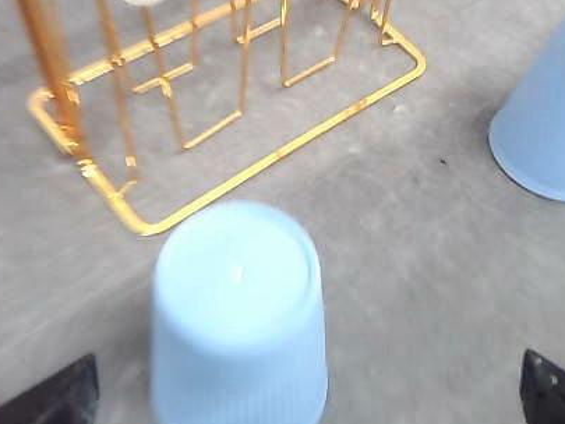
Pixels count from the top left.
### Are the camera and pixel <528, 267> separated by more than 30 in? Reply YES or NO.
NO

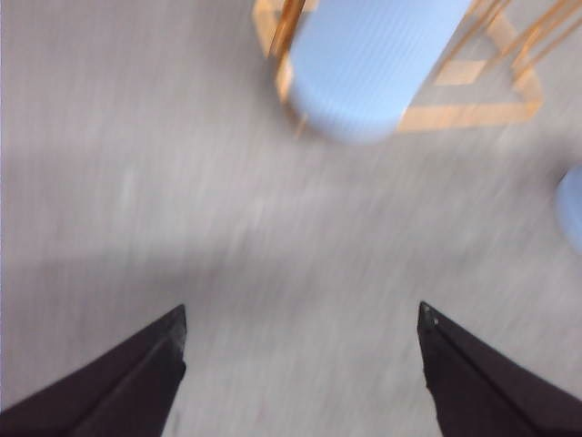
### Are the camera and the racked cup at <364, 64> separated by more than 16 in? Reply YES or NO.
NO

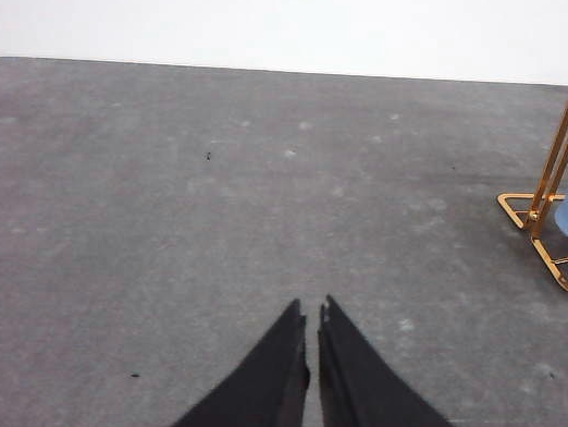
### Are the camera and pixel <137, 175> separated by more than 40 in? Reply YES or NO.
NO

